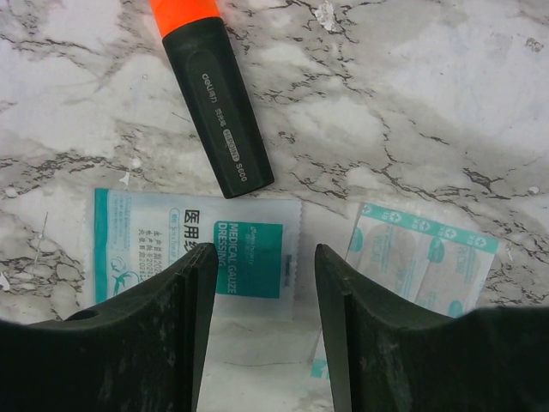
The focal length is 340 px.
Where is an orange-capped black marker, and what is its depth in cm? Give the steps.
Location: (195, 38)
Opposite edges: (185, 101), (242, 82)
Size in pixels = sqrt((242 - 185)^2 + (101 - 82)^2) = 60 px
True size ≈ 2.6 cm
Distance from the camera = focal length * true size / size in pixels = 340 * 2.6 / 60 = 14.7 cm
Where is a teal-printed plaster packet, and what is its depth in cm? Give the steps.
Location: (146, 231)
Opposite edges: (94, 248), (296, 260)
Size in pixels = sqrt((296 - 94)^2 + (260 - 248)^2) = 202 px
True size ≈ 9.9 cm
Distance from the camera = focal length * true size / size in pixels = 340 * 9.9 / 202 = 16.7 cm
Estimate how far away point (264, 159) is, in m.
0.146
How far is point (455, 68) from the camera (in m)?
0.146
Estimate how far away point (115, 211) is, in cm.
16.2
